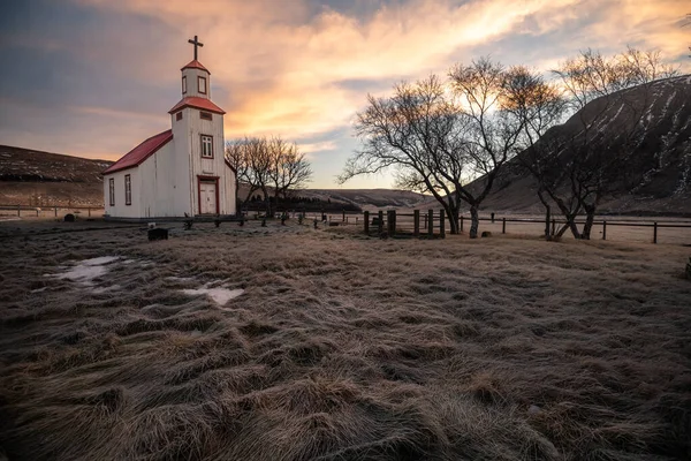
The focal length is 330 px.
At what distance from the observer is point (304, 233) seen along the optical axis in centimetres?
1927

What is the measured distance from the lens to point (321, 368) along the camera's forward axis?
11.1ft

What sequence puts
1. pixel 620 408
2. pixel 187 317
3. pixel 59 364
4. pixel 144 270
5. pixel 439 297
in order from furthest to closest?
pixel 144 270 > pixel 439 297 > pixel 187 317 > pixel 59 364 > pixel 620 408

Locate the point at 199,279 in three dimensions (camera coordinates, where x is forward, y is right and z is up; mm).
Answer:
(7578, -3378, -1135)

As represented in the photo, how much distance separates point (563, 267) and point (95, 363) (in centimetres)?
1065

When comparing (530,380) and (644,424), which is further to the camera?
(530,380)

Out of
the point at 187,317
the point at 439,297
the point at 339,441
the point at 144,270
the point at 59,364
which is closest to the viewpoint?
the point at 339,441

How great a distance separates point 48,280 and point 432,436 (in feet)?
28.0

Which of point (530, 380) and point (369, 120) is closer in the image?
point (530, 380)

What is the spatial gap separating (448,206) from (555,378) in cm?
2028

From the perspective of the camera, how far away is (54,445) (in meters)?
2.32

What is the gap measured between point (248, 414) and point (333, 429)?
0.73m

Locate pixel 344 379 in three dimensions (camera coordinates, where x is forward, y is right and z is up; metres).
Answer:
(3.11, -0.01, -1.42)

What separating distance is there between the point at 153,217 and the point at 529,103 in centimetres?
2643

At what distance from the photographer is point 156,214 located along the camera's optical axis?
80.7ft

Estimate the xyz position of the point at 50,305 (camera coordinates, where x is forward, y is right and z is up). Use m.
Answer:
(5.30, -4.79, -1.22)

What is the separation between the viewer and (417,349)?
12.7 ft

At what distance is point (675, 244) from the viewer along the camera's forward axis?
15727 millimetres

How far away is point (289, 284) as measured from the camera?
274 inches

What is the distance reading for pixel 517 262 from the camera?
998 centimetres

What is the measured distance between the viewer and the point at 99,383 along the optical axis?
3.14 m

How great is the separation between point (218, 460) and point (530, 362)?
3198mm

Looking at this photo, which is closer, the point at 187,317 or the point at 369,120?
the point at 187,317
